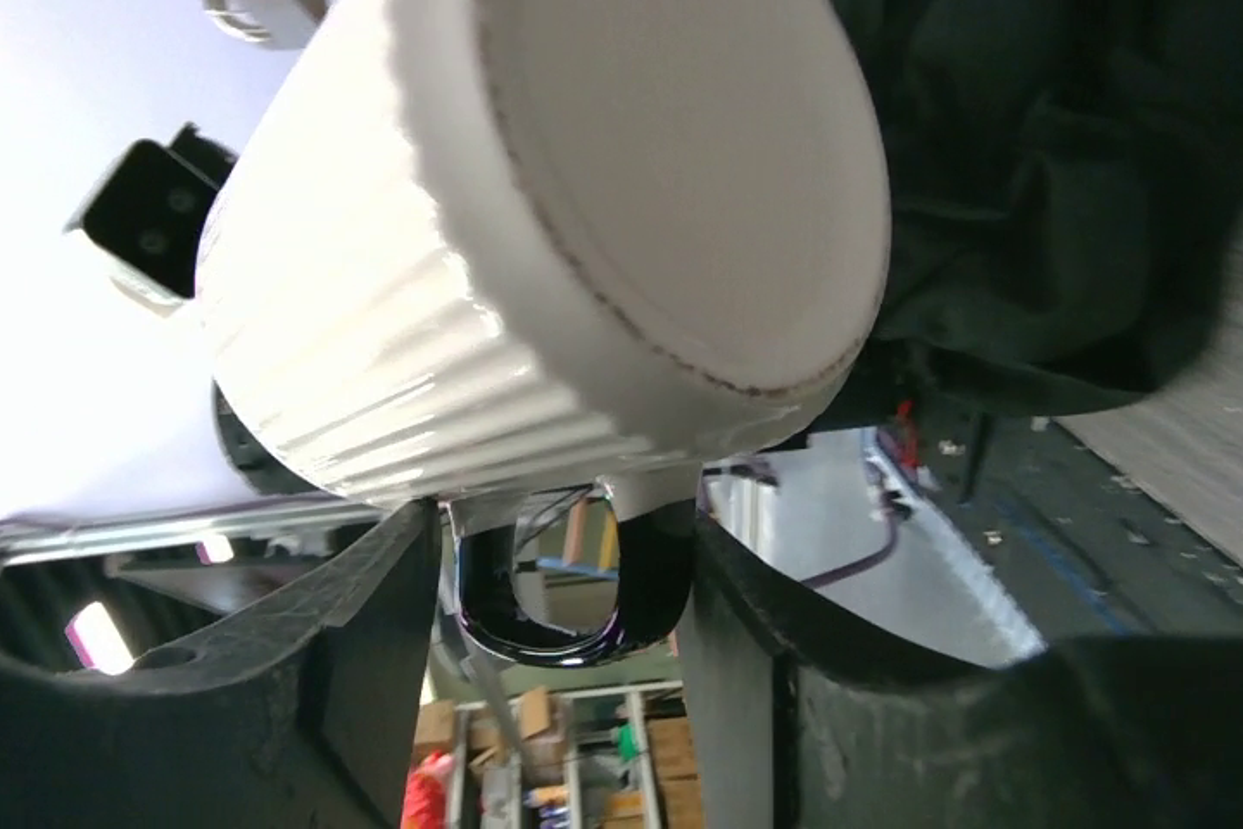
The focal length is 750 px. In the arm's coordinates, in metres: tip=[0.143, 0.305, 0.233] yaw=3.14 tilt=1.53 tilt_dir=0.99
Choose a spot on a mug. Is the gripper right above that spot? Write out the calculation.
Mug: at (542, 266)
Where the gripper would land: right of the image
Error right in the image ≈ -0.054 m
Error up in the image ≈ 0.064 m
Image right, in the arm's axes = (cos(yaw), sin(yaw)) = (cos(3.14), sin(3.14)) = (-1.000, 0.002)
Image up, in the arm's axes = (-sin(yaw), cos(yaw)) = (-0.002, -1.000)
Move = error right × image right + error up × image up = -0.054 × (-1.000, 0.002) + 0.064 × (-0.002, -1.000) = (0.054, -0.064) m
Goal = tip + move = (0.143, 0.305) + (0.054, -0.064) = (0.197, 0.241) m
Length of the move = √(0.054² + (-0.064)²) = 0.084 m
Lined up (within 0.02 m)? 0.084 ≥ 0.02, so no
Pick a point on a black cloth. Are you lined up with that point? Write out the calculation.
Black cloth: at (1072, 107)
Where the gripper would land: right of the image
Error right in the image ≈ -0.077 m
Error up in the image ≈ -0.128 m
Image right, in the arm's axes = (cos(yaw), sin(yaw)) = (cos(3.14), sin(3.14)) = (-1.000, 0.002)
Image up, in the arm's axes = (-sin(yaw), cos(yaw)) = (-0.002, -1.000)
Move = error right × image right + error up × image up = -0.077 × (-1.000, 0.002) + (-0.128) × (-0.002, -1.000) = (0.077, 0.128) m
Goal = tip + move = (0.143, 0.305) + (0.077, 0.128) = (0.220, 0.433) m
Length of the move = √(0.077² + 0.128²) = 0.149 m
Lined up (within 0.02 m)? 0.149 ≥ 0.02, so no
